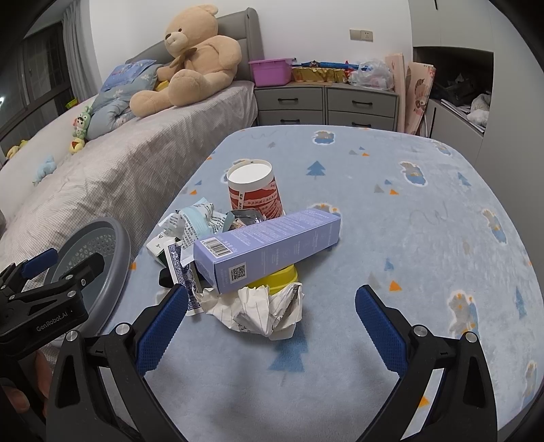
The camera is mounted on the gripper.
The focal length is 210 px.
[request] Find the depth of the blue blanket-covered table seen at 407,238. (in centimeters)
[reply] Approx. 23.3 cm
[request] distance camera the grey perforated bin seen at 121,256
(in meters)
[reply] Approx. 0.237 m
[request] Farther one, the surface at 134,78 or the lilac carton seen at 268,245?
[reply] The surface at 134,78
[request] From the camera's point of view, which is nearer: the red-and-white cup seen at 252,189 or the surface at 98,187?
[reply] The red-and-white cup seen at 252,189
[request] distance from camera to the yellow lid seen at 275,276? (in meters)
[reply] Approx. 0.178 m
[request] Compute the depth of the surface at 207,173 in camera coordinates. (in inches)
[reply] Approx. 15.7 in
